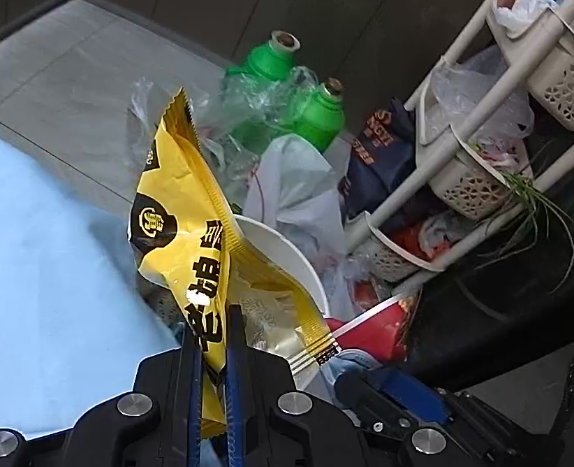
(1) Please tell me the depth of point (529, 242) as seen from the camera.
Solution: 726 millimetres
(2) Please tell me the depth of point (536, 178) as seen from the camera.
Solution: 733 millimetres
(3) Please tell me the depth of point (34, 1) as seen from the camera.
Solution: 1021 millimetres
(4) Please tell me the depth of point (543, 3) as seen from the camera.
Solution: 542 millimetres
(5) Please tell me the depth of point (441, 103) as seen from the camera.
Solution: 817 millimetres
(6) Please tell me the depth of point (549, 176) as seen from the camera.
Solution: 704 millimetres
